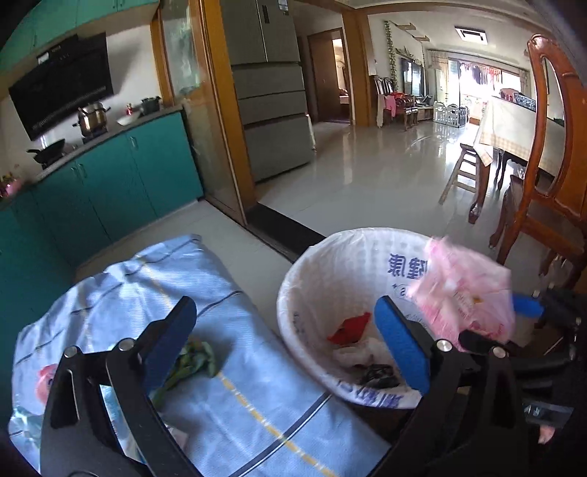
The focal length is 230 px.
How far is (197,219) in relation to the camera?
1.497m

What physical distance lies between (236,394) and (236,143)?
128.8cm

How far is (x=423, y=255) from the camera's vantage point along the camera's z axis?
0.324 meters

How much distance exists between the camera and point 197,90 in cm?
105.5

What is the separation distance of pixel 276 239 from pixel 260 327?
96.8 cm

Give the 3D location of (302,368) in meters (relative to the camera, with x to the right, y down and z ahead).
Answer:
(0.018, 0.125, 0.188)

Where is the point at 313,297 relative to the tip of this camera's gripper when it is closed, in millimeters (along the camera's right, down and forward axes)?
(46, 60, 207)

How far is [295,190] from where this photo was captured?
1688 millimetres

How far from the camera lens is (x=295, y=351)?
20.8 cm

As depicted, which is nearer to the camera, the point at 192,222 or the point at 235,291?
the point at 235,291

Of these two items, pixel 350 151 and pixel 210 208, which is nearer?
pixel 210 208

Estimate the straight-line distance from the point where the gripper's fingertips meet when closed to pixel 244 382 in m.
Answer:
0.117

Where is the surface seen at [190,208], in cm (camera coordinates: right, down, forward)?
(-73.7, -21.7, 166.2)

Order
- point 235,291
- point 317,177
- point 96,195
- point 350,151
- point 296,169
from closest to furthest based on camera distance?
point 235,291 < point 96,195 < point 317,177 < point 296,169 < point 350,151

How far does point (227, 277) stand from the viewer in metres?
0.306

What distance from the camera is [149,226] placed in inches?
59.73

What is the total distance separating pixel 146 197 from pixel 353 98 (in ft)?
12.691

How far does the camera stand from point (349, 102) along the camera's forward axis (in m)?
3.645

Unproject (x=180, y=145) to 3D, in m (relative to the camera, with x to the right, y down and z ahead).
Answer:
(-0.758, -0.666, 1.434)

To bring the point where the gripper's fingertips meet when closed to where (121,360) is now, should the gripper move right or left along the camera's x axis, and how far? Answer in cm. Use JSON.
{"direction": "left", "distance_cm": 5.7}

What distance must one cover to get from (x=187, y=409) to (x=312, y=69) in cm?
511.2

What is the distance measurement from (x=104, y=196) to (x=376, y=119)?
423.0 cm

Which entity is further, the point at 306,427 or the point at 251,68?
the point at 251,68

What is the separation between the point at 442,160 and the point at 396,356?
2701 millimetres

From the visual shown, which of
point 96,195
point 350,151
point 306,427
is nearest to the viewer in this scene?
point 306,427

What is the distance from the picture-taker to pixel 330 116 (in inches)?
175.80

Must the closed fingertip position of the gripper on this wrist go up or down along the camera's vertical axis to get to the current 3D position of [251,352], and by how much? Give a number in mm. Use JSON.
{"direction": "down", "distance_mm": 80}
